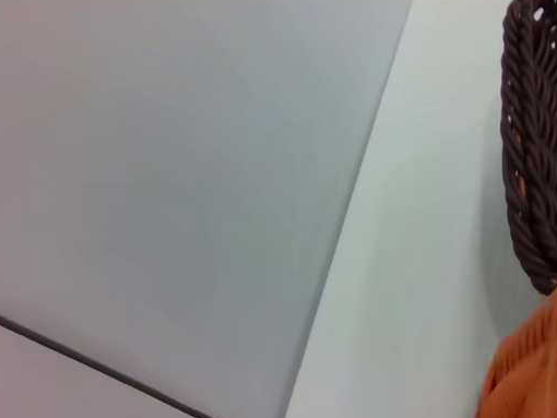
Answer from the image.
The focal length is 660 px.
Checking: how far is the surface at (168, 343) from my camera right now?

33.5 centimetres

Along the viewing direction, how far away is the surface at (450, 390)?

36.0 centimetres

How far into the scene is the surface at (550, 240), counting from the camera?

26.8 centimetres

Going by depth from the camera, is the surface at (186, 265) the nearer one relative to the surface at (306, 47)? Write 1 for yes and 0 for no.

1

